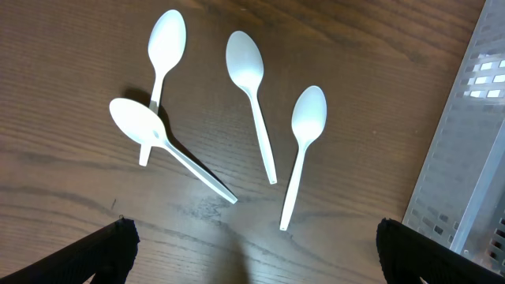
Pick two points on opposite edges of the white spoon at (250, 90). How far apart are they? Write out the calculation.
True size ≈ 16.9 cm
Opposite edges: (236, 32), (274, 183)
Size in pixels = √((274 − 236)² + (183 − 32)²) = 156 px
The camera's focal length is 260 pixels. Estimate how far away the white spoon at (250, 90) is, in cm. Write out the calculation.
Depth = focal length × true size ÷ size in pixels = 260 × 16.9 ÷ 156 = 28.2 cm
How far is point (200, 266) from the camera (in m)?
0.310
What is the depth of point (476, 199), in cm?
21.2
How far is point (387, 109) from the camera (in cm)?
28.2
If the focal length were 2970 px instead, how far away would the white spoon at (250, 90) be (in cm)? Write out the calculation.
Depth = focal length × true size ÷ size in pixels = 2970 × 16.9 ÷ 156 = 321.7 cm
